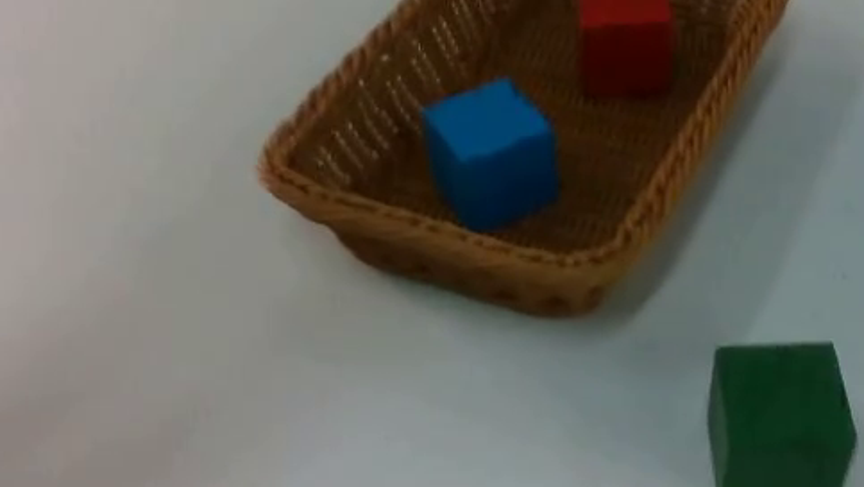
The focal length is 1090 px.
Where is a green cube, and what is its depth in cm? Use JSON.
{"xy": [782, 425], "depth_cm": 41.8}
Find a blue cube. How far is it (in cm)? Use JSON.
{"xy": [487, 151], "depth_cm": 51.9}
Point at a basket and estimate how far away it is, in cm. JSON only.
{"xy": [467, 271], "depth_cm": 50.1}
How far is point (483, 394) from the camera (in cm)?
49.6
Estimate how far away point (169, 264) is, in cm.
56.0
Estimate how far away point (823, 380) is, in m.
0.432
